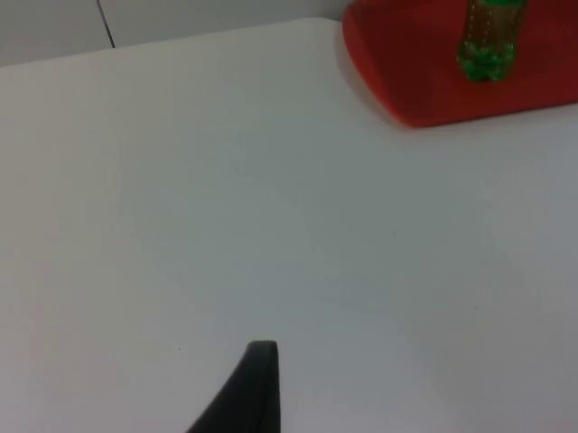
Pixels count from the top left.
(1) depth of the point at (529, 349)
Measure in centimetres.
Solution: 43.2 centimeters.
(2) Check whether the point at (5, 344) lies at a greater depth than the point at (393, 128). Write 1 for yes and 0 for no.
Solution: 0
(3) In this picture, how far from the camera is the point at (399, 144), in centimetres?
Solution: 58.8 centimeters.
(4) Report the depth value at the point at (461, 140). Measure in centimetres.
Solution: 58.8 centimeters.
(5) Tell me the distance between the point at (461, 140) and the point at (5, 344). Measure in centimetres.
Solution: 47.1 centimeters.
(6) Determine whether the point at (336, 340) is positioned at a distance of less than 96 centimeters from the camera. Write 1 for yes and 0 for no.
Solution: 1
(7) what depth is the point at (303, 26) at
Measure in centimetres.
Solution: 74.3 centimeters.
